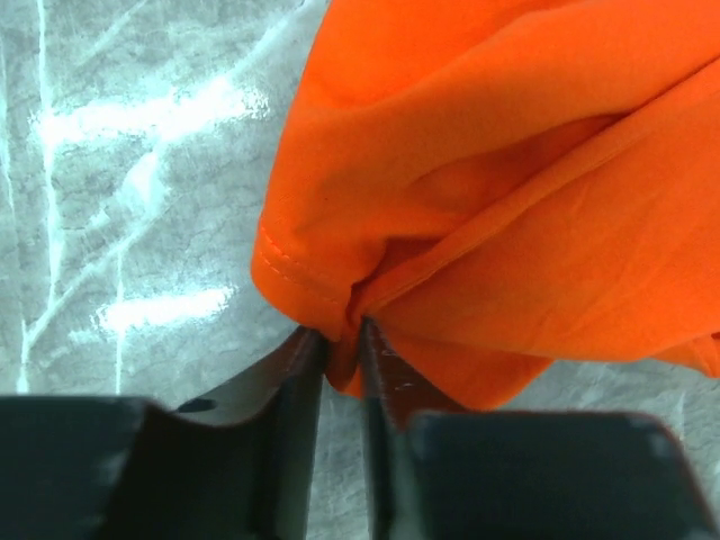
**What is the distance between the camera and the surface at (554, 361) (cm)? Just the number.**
17.0

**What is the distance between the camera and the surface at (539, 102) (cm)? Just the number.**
11.2

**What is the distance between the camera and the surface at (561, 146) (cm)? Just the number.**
12.6

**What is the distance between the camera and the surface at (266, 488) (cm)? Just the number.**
6.1

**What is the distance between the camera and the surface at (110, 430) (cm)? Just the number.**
3.2

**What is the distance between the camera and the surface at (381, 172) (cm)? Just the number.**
11.6

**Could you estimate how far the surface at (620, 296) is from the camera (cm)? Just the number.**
13.3

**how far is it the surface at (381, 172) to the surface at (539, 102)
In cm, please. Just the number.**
4.4

